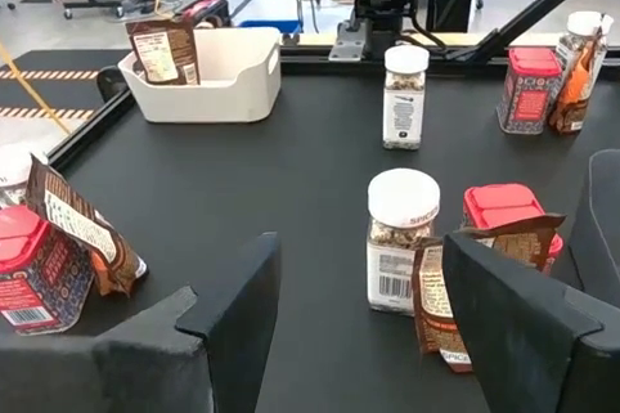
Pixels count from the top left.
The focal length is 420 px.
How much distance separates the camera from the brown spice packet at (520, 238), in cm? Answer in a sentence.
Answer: Relative to the camera, the brown spice packet at (520, 238) sits at a depth of 22.9 cm.
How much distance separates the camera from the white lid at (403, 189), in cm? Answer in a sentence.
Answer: Relative to the camera, the white lid at (403, 189) sits at a depth of 26.6 cm.
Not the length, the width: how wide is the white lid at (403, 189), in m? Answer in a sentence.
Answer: The white lid at (403, 189) measures 0.044 m across.
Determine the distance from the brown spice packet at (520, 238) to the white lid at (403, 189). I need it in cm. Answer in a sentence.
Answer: A straight line from the brown spice packet at (520, 238) to the white lid at (403, 189) would be 7.4 cm long.
